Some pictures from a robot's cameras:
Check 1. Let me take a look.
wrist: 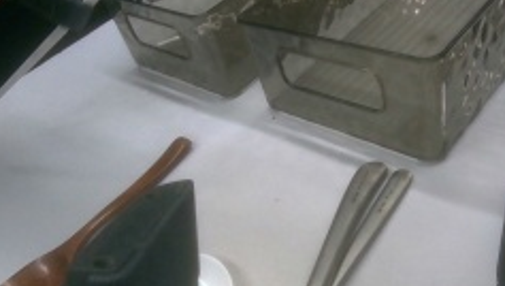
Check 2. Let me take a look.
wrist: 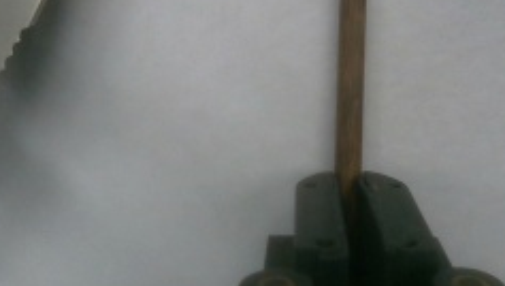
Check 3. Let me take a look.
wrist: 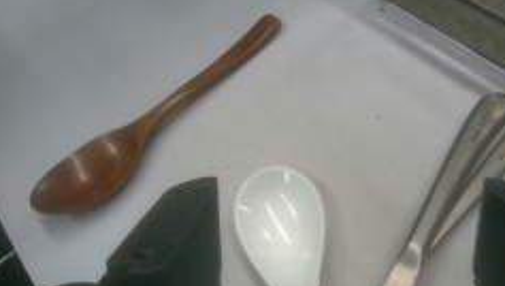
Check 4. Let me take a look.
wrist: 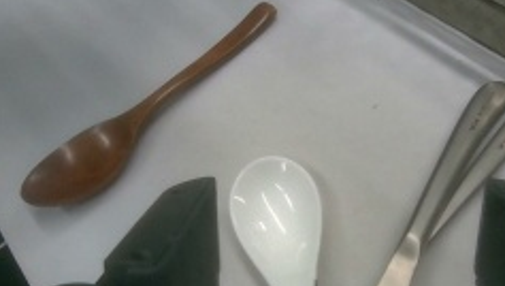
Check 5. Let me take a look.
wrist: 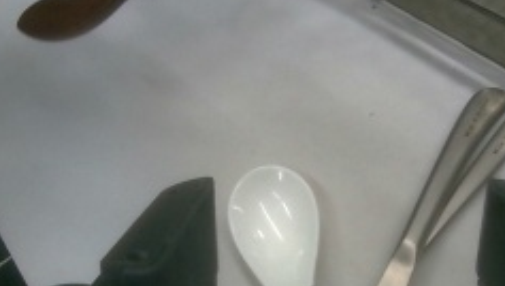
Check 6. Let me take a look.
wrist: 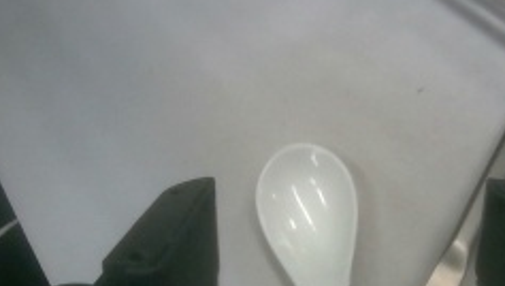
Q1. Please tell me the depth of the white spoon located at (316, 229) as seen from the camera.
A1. Somewhere near 188 millimeters.

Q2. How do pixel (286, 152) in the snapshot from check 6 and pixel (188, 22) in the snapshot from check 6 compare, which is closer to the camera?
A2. Pixel (286, 152) in the snapshot from check 6 is closest.

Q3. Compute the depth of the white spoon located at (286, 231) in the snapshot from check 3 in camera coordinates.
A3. The white spoon located at (286, 231) in the snapshot from check 3 sits about 215 millimeters away.

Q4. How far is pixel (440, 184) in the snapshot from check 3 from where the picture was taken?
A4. 210 millimeters or so.

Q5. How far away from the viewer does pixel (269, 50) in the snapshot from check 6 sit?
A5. Looks like 259 millimeters.

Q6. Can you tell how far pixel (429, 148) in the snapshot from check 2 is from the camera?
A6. I'd say 104 millimeters.

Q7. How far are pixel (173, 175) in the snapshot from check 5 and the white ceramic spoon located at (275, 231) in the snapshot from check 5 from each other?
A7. I'd say 77 millimeters.

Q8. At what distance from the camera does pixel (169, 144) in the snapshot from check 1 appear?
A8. Estimated at 376 millimeters.

